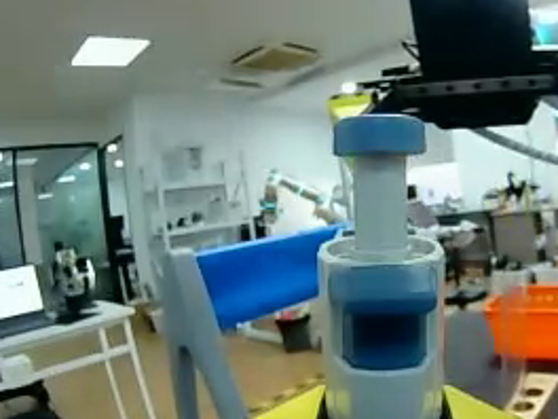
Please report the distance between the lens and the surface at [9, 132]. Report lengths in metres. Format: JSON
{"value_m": 5.000}
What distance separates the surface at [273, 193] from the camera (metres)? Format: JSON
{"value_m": 3.212}
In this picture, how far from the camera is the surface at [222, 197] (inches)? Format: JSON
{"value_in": 211.6}
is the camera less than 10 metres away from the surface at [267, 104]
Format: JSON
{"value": true}
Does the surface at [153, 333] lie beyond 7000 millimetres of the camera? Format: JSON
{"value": false}
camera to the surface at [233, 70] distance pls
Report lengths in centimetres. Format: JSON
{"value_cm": 470.4}
